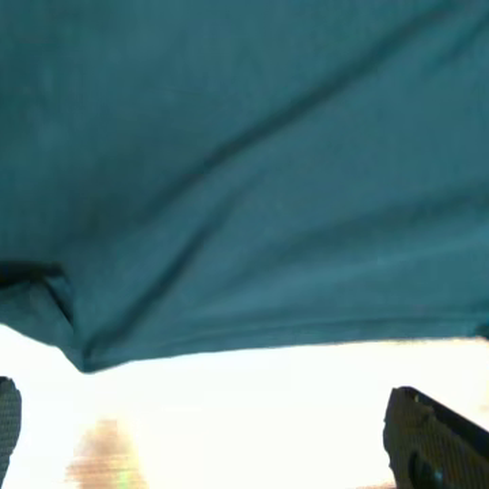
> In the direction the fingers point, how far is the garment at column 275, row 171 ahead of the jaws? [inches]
Approximately 7.1 inches
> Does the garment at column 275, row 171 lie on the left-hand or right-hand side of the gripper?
Right
